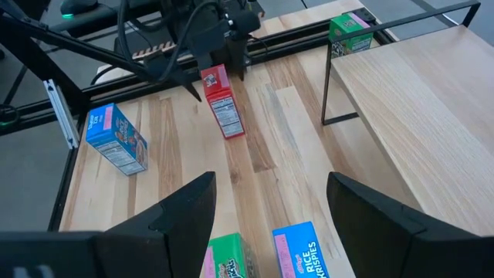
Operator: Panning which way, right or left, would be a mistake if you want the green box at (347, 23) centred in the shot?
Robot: left
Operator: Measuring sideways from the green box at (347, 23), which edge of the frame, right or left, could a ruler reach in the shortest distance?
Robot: right
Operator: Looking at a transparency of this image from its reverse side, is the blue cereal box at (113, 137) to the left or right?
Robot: right
